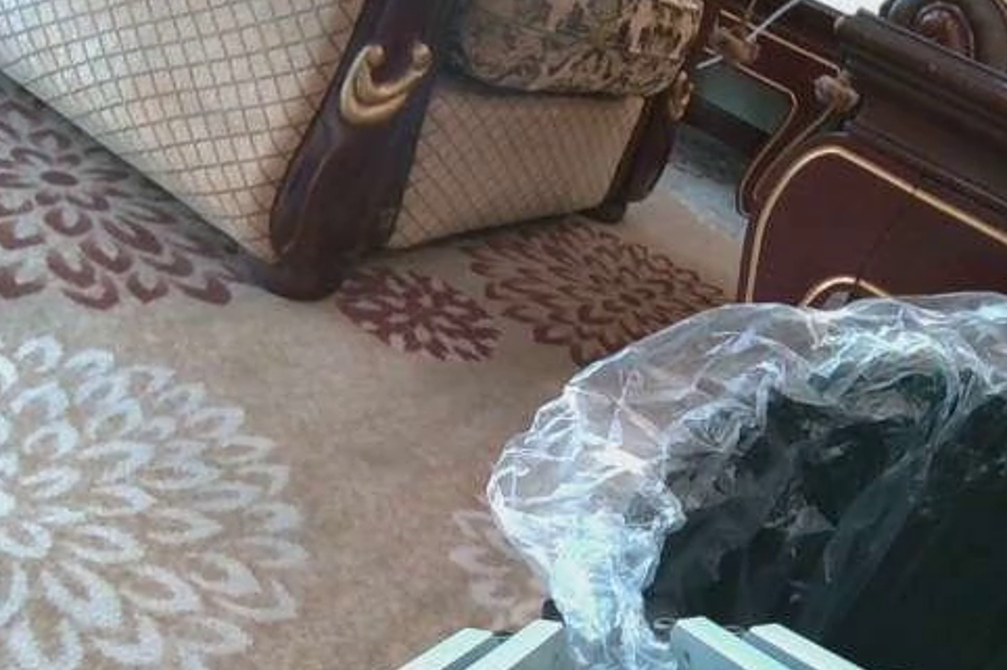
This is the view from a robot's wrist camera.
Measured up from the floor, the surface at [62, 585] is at 0.0 cm.
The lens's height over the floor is 50.7 cm.
